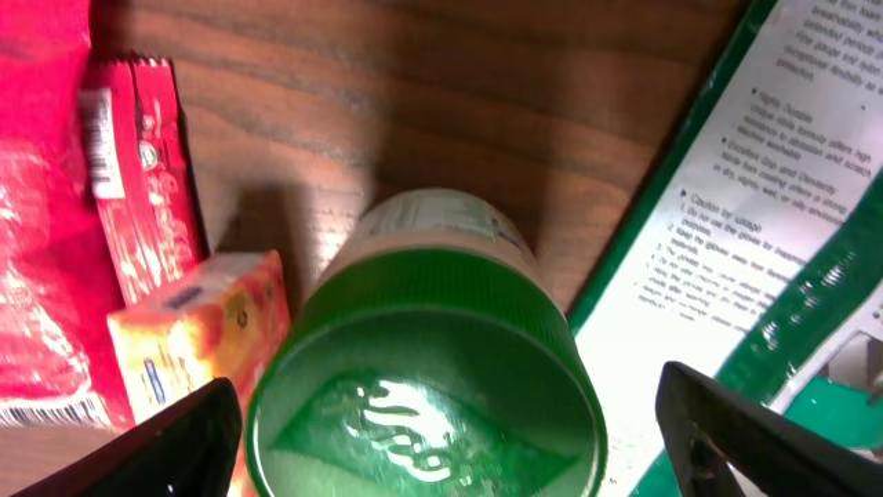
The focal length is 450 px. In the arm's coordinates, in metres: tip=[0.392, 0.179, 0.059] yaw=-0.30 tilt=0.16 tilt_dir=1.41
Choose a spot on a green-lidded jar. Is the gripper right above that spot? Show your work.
Green-lidded jar: at (429, 361)
Spot straight below the gripper: (436, 411)
Offset right in the picture ≈ -0.001 m
Offset up in the picture ≈ 0.021 m
Picture right, in the arm's axes = (cos(yaw), sin(yaw)) = (cos(-0.30), sin(-0.30)) = (0.955, -0.296)
Picture up, in the arm's axes = (-sin(yaw), cos(yaw)) = (0.296, 0.955)
Move = offset right × picture right + offset up × picture up = -0.001 × (0.955, -0.296) + 0.021 × (0.296, 0.955) = (0.005, 0.020) m
Target = tip + move = (0.392, 0.179) + (0.005, 0.020) = (0.397, 0.199) m
Distance to move = √(0.005² + 0.020²) = 0.021 m
Lined up (within 0.02 m)? 0.021 ≥ 0.02, so no
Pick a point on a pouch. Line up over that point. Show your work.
Pouch: at (745, 207)
Spot straight below the gripper: (436, 411)
Offset right in the picture ≈ 0.094 m
Offset up in the picture ≈ 0.034 m
Picture right, in the arm's axes = (cos(yaw), sin(yaw)) = (cos(-0.30), sin(-0.30)) = (0.955, -0.296)
Picture up, in the arm's axes = (-sin(yaw), cos(yaw)) = (0.296, 0.955)
Move = offset right × picture right + offset up × picture up = 0.094 × (0.955, -0.296) + 0.034 × (0.296, 0.955) = (0.100, 0.005) m
Target = tip + move = (0.392, 0.179) + (0.100, 0.005) = (0.492, 0.184) m
Distance to move = √(0.100² + 0.005²) = 0.100 m
Lined up already (within 0.02 m)? 0.100 ≥ 0.02, so no
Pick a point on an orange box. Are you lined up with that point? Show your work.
Orange box: at (195, 325)
Spot straight below the gripper: (436, 411)
Offset right in the picture ≈ -0.061 m
Offset up in the picture ≈ 0.010 m
Picture right, in the arm's axes = (cos(yaw), sin(yaw)) = (cos(-0.30), sin(-0.30)) = (0.955, -0.296)
Picture up, in the arm's axes = (-sin(yaw), cos(yaw)) = (0.296, 0.955)
Move = offset right × picture right + offset up × picture up = -0.061 × (0.955, -0.296) + 0.010 × (0.296, 0.955) = (-0.055, 0.028) m
Target = tip + move = (0.392, 0.179) + (-0.055, 0.028) = (0.337, 0.207) m
Distance to move = √((-0.055)² + 0.028²) = 0.062 m
Lined up (within 0.02 m)? 0.062 ≥ 0.02, so no
